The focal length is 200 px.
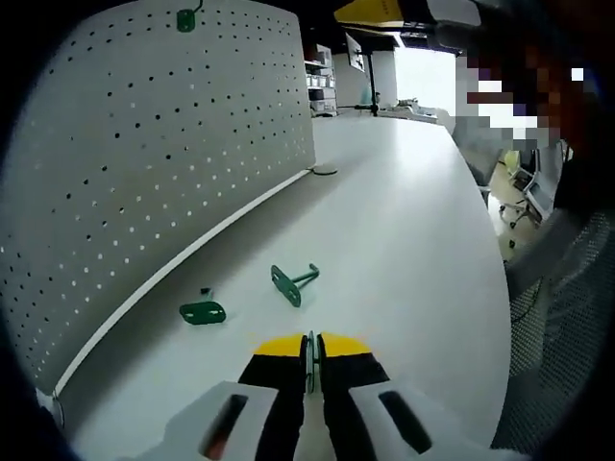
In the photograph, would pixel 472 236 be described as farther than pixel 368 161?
No

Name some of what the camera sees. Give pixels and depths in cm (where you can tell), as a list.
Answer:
- white table (413, 230): 22.6 cm
- thin green hook plate (307, 357)

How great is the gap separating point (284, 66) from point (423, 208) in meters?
0.332

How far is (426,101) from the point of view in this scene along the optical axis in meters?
3.506

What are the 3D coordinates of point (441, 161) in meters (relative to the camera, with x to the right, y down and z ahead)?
(0.355, -0.206, 0.436)

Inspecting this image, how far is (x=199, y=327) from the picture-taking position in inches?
5.99

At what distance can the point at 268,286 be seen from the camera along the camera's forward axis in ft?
0.609

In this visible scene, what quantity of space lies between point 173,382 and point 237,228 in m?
0.215

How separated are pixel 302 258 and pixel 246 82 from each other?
26.2 cm

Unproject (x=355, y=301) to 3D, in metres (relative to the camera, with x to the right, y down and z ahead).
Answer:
(0.038, 0.053, 0.162)

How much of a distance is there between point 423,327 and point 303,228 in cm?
17.9

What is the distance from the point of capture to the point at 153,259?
7.60 inches

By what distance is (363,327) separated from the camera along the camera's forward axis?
5.59 inches

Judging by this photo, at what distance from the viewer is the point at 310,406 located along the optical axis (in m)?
0.098

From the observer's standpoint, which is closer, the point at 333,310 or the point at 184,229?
the point at 333,310

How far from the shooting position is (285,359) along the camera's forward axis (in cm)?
7.3

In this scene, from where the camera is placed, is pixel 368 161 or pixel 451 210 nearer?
pixel 451 210

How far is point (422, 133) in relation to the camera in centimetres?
79.6
